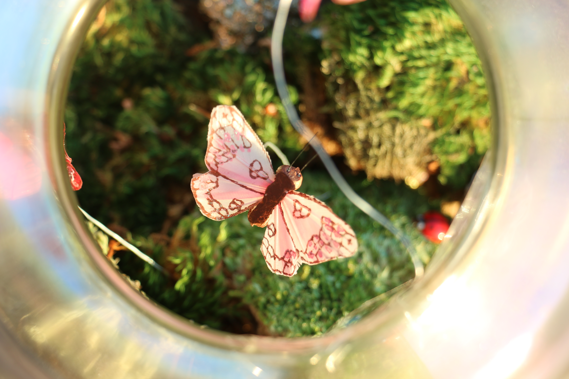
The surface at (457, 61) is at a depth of 13.8cm.
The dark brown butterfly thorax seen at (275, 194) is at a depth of 10.2cm.
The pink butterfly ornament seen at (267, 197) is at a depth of 10.3cm.
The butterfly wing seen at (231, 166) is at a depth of 10.4cm.
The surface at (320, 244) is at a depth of 10.5cm.
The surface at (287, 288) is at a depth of 12.5cm.
